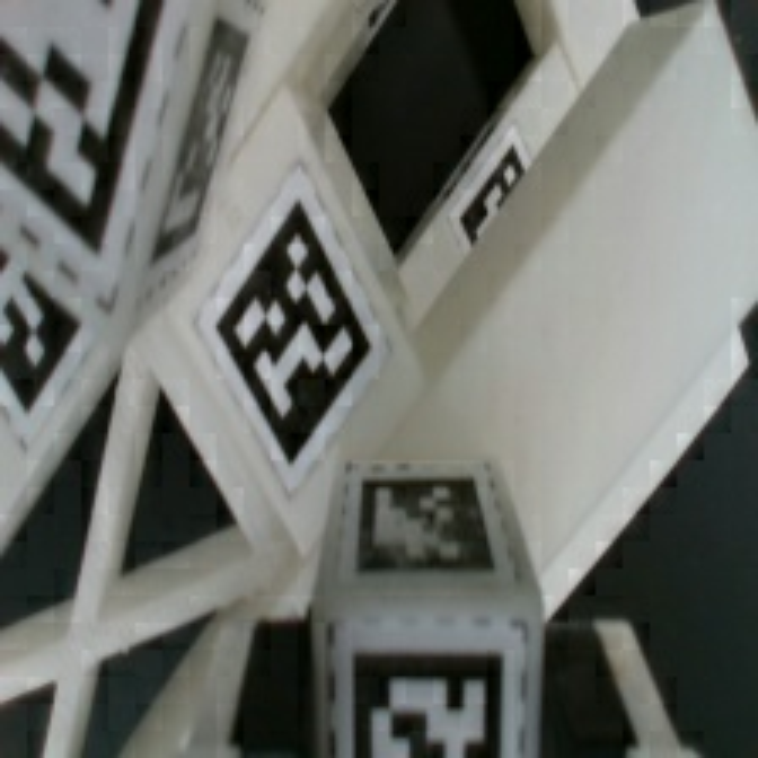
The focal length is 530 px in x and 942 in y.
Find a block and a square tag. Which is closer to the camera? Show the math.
Block: pixel (428, 607), depth ≈ 6.6 cm
Square tag: pixel (289, 326), depth ≈ 10.0 cm
Depths: 6.6 < 10.0
Closer to the camera: block
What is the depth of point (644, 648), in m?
0.231
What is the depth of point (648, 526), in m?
0.224
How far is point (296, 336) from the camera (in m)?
0.100
